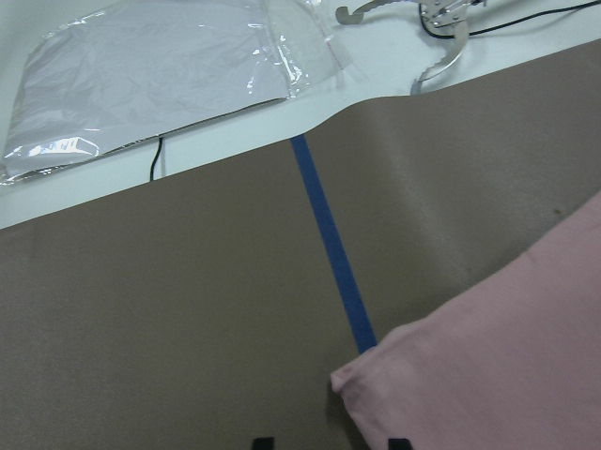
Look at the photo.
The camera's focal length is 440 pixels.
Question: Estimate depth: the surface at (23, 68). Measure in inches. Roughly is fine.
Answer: About 24 inches.

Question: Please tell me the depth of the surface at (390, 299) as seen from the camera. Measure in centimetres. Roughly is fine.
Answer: The camera is 23 centimetres from the surface at (390, 299).

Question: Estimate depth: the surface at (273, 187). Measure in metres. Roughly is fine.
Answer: It's 0.28 metres away.

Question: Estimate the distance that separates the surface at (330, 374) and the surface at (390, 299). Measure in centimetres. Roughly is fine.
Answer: It's about 5 centimetres.

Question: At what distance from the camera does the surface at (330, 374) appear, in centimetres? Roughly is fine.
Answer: It's 21 centimetres away.

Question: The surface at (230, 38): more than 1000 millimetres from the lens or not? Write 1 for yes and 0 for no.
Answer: 0

